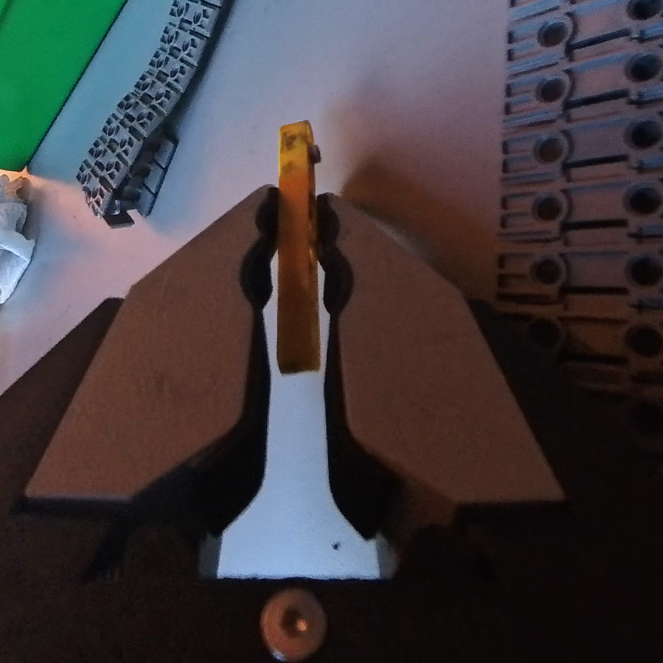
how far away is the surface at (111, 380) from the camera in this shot 80 millimetres.
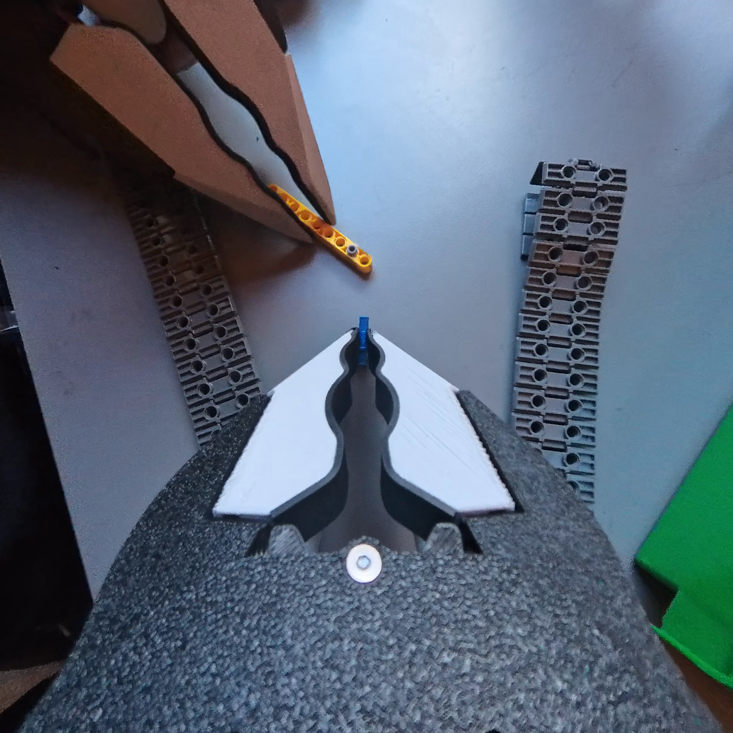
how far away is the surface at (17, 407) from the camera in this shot 171 millimetres.
